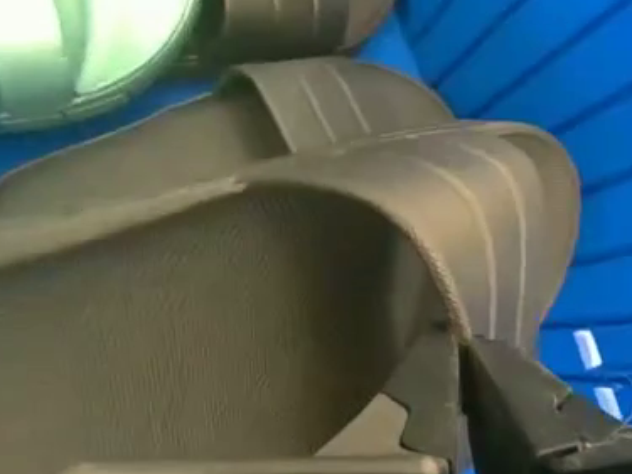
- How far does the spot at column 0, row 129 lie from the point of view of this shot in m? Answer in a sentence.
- From the viewpoint of this photo, the spot at column 0, row 129 is 0.240 m away.
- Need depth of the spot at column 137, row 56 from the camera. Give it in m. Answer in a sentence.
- The camera sees the spot at column 137, row 56 at a depth of 0.239 m.
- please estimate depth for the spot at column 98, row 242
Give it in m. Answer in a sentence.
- The spot at column 98, row 242 is at a depth of 0.122 m.
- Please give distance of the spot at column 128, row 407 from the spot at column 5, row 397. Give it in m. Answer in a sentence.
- The distance from the spot at column 128, row 407 to the spot at column 5, row 397 is 0.024 m.
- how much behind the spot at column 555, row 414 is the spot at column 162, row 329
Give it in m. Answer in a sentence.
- The depth gap between the spot at column 555, row 414 and the farther spot at column 162, row 329 is 0.067 m.
